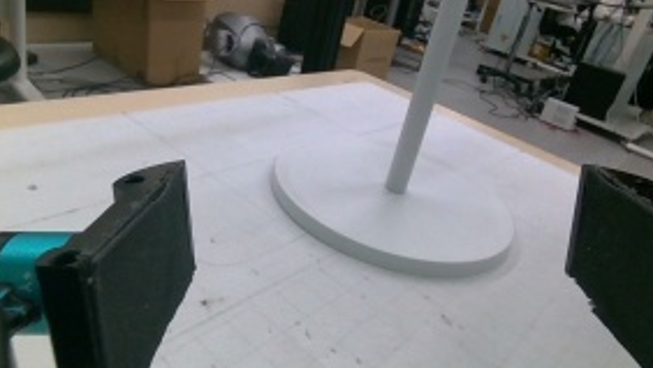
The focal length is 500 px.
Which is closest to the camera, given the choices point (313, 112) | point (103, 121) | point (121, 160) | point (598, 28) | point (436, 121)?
point (121, 160)

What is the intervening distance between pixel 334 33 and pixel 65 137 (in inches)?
49.13

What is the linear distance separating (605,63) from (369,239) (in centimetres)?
381.3

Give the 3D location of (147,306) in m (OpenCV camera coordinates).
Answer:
(-0.028, 0.019, 0.080)

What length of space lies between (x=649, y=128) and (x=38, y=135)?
401.6 centimetres

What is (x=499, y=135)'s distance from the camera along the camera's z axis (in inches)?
27.86

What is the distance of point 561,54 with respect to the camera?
152.51 inches

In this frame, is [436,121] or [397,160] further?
[436,121]

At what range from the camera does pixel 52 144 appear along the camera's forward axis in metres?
0.393

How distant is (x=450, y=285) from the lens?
34.7 cm

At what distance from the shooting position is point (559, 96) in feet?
11.790

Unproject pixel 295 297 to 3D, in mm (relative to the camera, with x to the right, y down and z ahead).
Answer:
(-18, 67, 302)

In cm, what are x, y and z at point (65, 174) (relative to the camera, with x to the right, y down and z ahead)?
(-18.7, -0.7, 36.2)

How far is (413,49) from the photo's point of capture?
3.851 metres

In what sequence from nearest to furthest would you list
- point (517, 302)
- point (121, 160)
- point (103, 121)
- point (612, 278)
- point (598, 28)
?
point (612, 278) → point (517, 302) → point (121, 160) → point (103, 121) → point (598, 28)

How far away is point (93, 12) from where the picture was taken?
2.368 meters

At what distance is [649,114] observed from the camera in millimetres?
3993

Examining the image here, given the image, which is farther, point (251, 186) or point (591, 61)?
point (591, 61)

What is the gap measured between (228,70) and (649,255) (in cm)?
263.9

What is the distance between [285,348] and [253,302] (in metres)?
0.037

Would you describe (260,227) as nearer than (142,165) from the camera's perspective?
Yes

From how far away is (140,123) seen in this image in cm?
46.0

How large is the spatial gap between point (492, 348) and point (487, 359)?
12 millimetres
